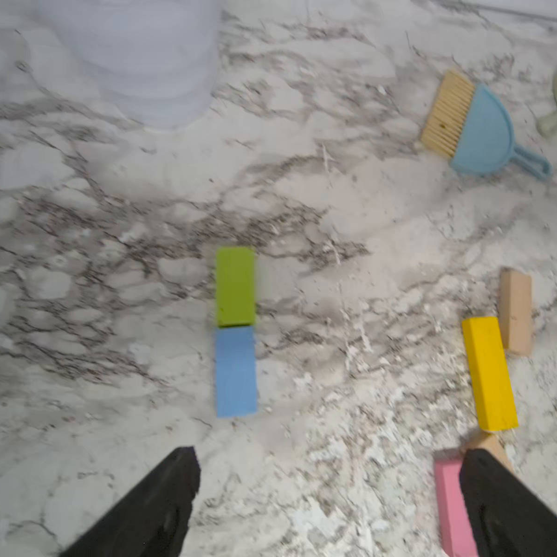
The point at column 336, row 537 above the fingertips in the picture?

No

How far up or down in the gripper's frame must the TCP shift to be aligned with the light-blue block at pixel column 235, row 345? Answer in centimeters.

5.8 down

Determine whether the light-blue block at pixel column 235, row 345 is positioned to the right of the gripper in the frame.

No

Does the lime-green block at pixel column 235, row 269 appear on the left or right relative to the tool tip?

left

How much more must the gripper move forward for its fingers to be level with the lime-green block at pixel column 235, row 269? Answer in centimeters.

16.6

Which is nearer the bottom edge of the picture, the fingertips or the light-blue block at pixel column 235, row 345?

The fingertips

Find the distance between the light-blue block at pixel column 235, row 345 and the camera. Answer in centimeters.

23.7

